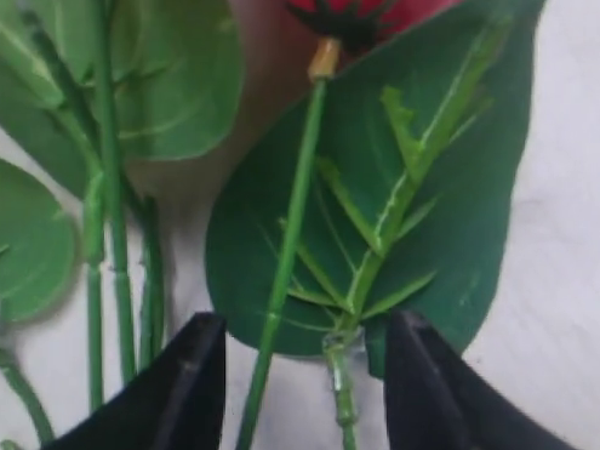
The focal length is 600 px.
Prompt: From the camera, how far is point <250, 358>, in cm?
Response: 15.5

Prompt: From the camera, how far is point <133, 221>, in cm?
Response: 14.7

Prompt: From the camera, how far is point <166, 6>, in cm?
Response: 10.2

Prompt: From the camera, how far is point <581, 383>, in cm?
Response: 15.6

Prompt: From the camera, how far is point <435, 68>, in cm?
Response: 10.7

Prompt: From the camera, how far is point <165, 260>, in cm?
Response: 15.3

